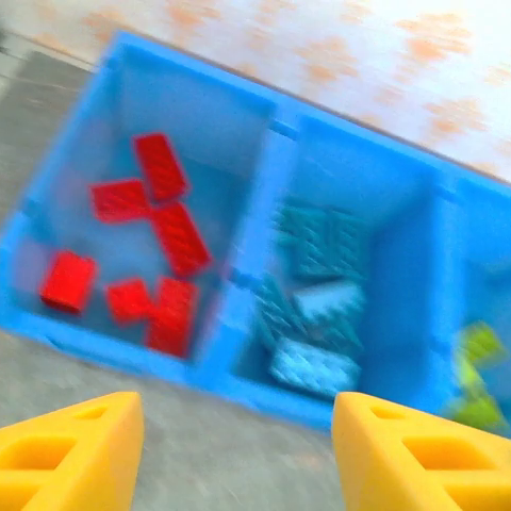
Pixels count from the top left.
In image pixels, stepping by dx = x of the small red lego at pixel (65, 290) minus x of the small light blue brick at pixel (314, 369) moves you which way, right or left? left
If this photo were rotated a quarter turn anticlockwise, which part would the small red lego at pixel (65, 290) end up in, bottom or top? bottom
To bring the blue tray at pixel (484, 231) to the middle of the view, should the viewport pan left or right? right
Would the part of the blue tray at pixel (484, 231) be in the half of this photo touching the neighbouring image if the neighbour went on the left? no
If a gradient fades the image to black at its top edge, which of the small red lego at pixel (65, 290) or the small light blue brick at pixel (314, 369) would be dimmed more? the small red lego
